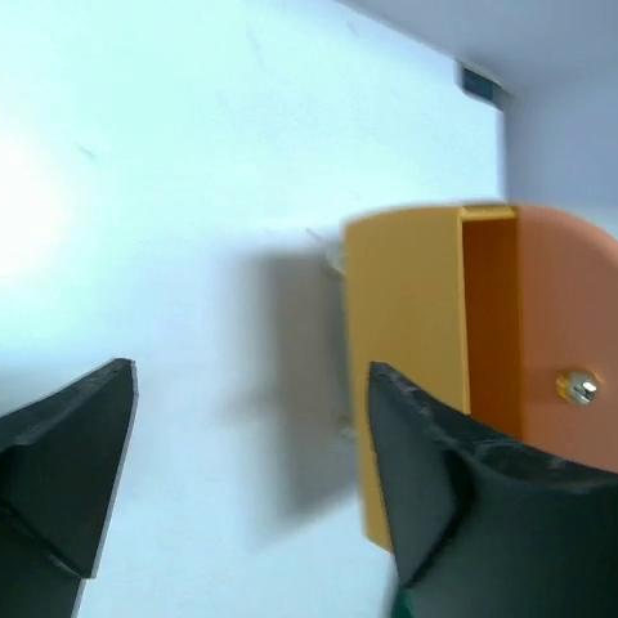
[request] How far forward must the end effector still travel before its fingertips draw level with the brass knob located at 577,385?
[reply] 7.3 cm
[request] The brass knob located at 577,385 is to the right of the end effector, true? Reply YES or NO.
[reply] YES
